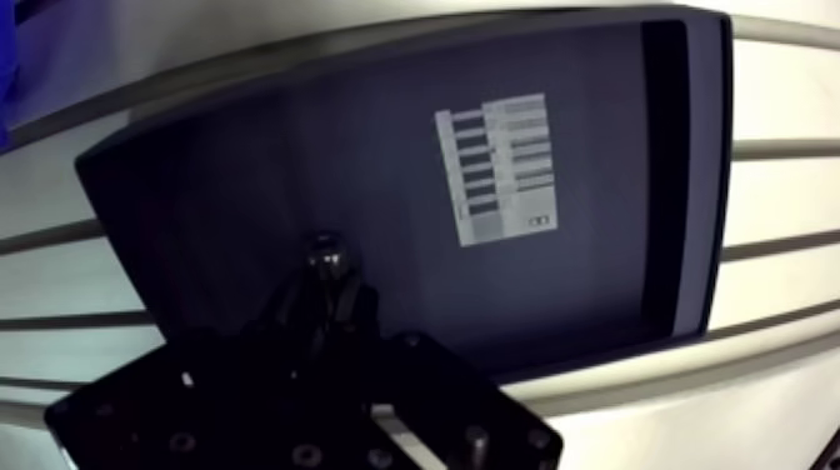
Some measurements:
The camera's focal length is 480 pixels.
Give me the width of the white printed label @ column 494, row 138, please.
3.6cm or so.
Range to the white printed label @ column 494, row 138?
Somewhere near 15.1cm.
